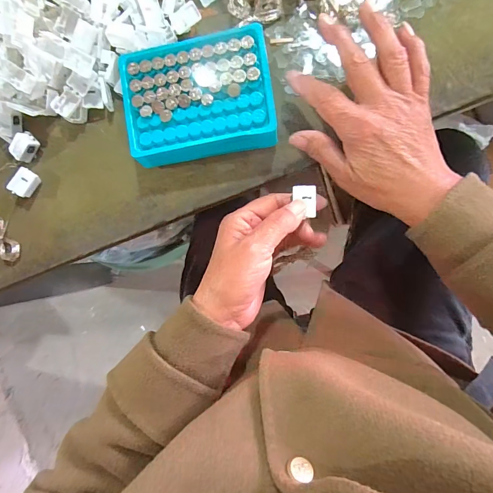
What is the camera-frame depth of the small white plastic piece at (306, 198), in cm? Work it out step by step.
Edge pixels: (307, 185), (307, 218)
Real span across the view ~ 2.8 cm
Span in pixels = 218 - 185 = 33 px
Focal length ~ 330 px
Distance from the camera = focal length * real span / span in pixels = 330 * 2.8 / 33 = 28.0 cm
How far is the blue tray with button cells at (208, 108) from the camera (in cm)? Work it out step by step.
Edge pixels: (124, 112), (272, 86)
Real span across the view ~ 13.8 cm
Span in pixels = sqrt((272 - 124)**2 + (112 - 86)**2) = 150 px
Distance from the camera = focal length * real span / span in pixels = 330 * 13.8 / 150 = 30.4 cm
